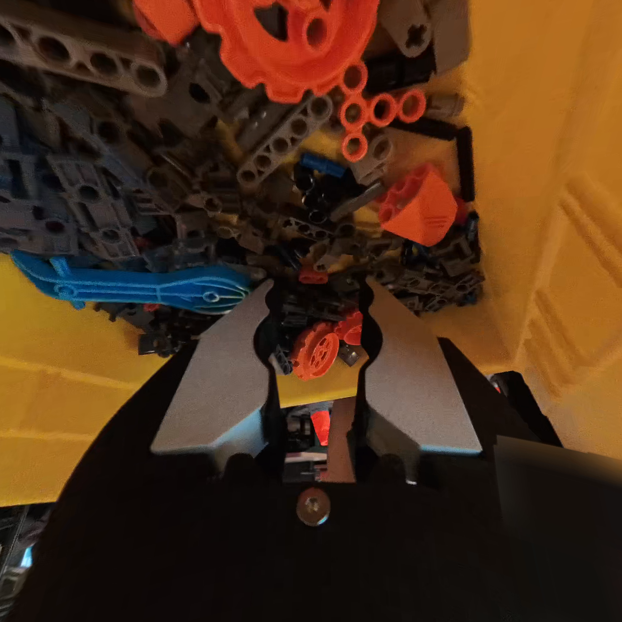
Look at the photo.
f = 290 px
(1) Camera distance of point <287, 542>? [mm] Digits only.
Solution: 47
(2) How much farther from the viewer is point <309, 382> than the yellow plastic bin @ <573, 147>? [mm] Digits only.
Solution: 171
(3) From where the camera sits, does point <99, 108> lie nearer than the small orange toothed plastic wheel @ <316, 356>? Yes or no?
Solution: Yes
